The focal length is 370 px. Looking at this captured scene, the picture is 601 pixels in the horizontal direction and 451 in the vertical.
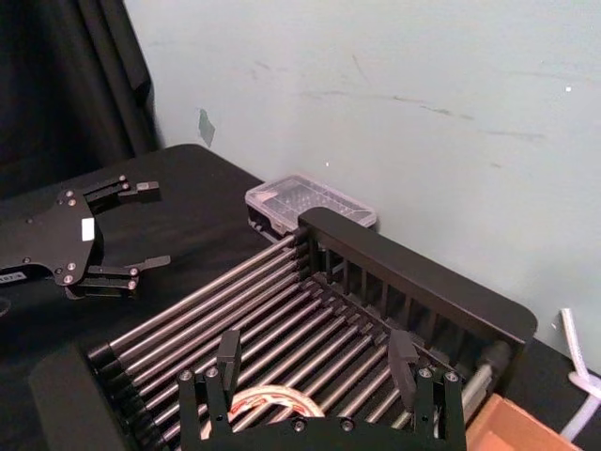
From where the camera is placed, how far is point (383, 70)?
343mm

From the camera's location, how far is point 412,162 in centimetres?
36.2

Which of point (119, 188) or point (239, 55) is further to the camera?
point (239, 55)

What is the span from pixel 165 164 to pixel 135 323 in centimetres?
39.8

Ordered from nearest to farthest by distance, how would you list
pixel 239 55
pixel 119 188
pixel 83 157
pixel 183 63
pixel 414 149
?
1. pixel 119 188
2. pixel 414 149
3. pixel 239 55
4. pixel 183 63
5. pixel 83 157

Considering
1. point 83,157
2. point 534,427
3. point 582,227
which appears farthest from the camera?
point 83,157

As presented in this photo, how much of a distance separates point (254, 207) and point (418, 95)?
0.231 m

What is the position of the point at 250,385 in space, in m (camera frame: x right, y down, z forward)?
(-0.043, 0.127, 0.302)

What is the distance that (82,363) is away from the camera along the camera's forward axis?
24.2cm

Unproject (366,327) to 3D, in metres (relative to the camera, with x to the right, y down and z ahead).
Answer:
(0.058, 0.088, 0.336)

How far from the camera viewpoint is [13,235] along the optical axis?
27.6 centimetres

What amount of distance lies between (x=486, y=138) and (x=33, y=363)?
45.7 centimetres

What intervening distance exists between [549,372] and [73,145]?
100.5 cm

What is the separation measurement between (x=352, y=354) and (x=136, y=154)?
0.819m

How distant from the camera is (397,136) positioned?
36.3cm

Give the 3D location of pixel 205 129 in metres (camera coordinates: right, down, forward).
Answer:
(-0.187, -0.195, 0.708)

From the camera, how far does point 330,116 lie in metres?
0.424

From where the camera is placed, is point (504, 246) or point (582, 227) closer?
point (582, 227)

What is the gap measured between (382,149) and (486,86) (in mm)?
122

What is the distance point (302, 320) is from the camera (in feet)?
1.173

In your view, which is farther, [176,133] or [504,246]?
[176,133]

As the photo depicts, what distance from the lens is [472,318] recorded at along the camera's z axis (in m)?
0.245

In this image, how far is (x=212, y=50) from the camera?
56.4 centimetres
